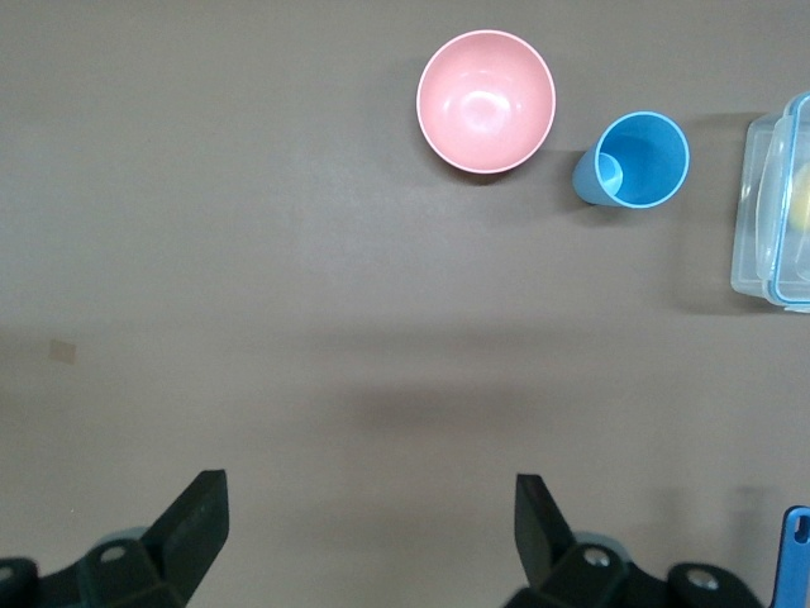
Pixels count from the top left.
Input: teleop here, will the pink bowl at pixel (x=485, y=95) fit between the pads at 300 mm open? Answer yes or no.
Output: yes
